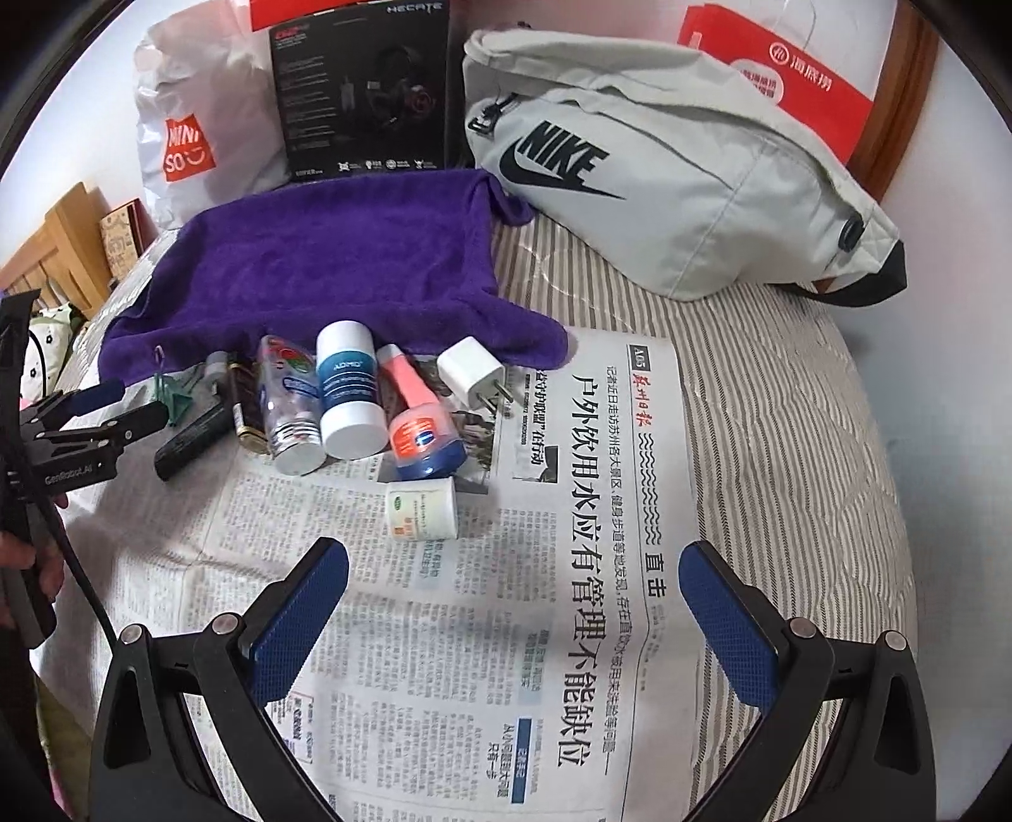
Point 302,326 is 3 centimetres above the bed.
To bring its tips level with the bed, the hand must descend 6 centimetres.
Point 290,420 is 3 centimetres above the bed.
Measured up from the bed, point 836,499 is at 0 centimetres.
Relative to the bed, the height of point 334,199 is 2 centimetres.
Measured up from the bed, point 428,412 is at 3 centimetres.
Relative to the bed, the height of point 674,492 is 0 centimetres.
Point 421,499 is 3 centimetres above the bed.
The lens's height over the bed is 19 centimetres.
